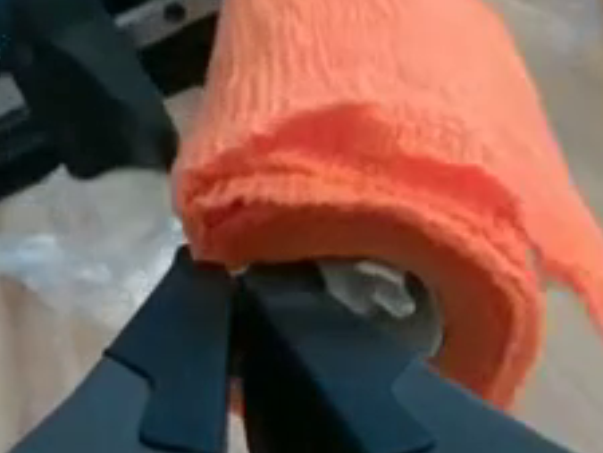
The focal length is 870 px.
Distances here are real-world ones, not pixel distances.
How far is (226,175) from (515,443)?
48 millimetres

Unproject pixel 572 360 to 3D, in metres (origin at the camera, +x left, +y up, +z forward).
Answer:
(-0.104, -0.052, 0.372)

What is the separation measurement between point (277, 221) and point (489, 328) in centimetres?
2.8

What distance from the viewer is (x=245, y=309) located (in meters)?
0.092

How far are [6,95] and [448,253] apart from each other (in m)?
0.155

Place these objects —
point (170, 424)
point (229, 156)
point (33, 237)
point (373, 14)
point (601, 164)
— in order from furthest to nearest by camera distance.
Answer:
point (33, 237) → point (601, 164) → point (373, 14) → point (229, 156) → point (170, 424)

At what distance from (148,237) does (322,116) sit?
1.387ft

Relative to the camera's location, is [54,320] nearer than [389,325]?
No

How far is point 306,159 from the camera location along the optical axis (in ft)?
0.335

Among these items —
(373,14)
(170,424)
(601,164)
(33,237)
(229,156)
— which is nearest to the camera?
(170,424)

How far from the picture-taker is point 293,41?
11.8 cm

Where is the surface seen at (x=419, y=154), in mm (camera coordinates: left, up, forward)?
(-13, 8, 102)

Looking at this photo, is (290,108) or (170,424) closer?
(170,424)

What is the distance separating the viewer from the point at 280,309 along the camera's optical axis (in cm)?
8.8

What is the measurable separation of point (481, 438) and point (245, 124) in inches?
1.96

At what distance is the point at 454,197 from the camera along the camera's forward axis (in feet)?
0.340

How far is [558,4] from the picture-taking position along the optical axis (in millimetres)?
578

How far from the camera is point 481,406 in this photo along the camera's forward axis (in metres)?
0.071

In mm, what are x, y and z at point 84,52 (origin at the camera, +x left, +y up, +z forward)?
(47, 38, 181)

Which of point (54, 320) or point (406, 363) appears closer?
point (406, 363)

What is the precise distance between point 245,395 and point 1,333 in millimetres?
427

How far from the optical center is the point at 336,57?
113mm

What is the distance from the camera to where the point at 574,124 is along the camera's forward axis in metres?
0.484
